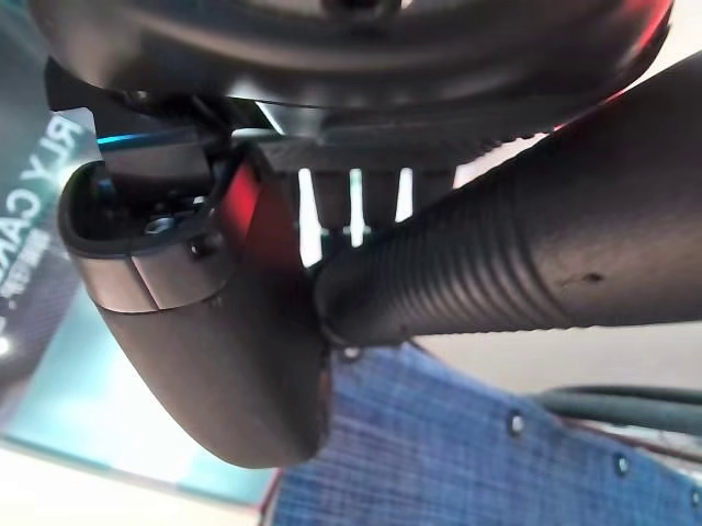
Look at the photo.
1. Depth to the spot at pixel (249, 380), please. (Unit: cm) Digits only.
6.9
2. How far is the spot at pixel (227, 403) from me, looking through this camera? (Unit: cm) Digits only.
7.2
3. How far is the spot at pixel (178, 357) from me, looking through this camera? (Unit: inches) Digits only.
2.5
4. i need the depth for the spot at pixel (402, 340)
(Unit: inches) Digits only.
3.5
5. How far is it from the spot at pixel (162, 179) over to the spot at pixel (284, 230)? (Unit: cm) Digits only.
2.4
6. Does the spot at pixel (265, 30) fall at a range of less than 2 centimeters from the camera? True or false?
False.
